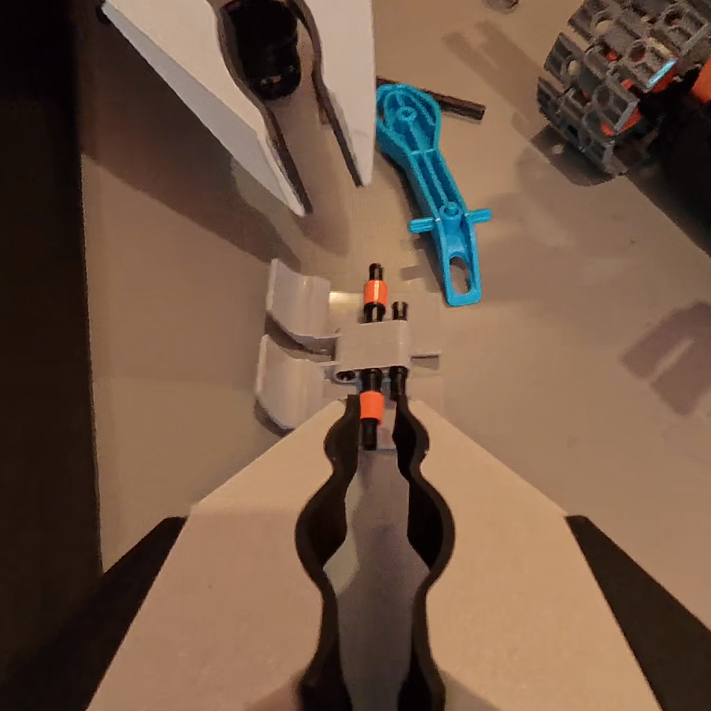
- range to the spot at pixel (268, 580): 7.9 cm
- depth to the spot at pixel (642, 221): 22.6 cm
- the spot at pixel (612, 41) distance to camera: 20.9 cm
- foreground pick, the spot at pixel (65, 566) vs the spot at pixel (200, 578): the spot at pixel (200, 578)
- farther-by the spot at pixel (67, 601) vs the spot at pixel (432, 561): 4.2 cm
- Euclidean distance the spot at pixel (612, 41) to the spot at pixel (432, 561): 18.5 cm
